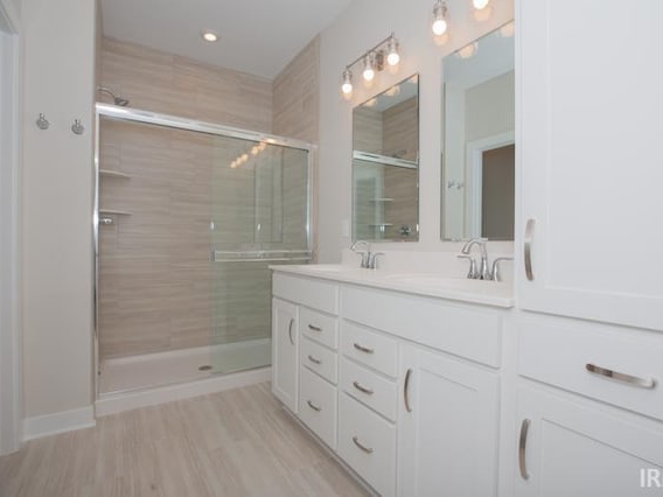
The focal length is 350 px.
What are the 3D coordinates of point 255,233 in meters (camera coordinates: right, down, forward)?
(-0.58, -0.11, 2.71)

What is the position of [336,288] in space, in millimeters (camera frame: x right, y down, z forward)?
(25, 182, 1590)

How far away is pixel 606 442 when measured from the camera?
0.74m

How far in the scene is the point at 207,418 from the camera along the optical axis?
83.8 inches

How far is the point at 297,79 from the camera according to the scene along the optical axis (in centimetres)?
314

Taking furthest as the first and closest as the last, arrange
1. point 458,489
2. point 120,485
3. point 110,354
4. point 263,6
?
point 110,354
point 263,6
point 120,485
point 458,489

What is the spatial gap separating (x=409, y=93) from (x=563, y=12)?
1152 millimetres

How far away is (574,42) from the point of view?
2.71 ft

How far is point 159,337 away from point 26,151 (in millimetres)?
1778

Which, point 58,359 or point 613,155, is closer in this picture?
point 613,155

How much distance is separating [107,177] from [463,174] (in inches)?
108

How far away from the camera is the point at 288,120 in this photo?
10.8 feet

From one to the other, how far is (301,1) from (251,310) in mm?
2237

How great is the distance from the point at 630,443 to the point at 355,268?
1563 millimetres

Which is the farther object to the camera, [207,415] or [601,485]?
[207,415]

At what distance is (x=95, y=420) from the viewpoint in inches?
81.1

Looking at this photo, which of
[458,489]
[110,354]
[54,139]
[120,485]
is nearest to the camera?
[458,489]

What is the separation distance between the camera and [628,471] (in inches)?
28.0

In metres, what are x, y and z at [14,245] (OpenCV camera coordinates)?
(-1.54, -0.01, 1.74)

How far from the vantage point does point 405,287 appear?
3.95 feet

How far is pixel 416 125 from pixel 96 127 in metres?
1.86

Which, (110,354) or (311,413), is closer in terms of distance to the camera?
(311,413)

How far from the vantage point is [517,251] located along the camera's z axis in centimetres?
94
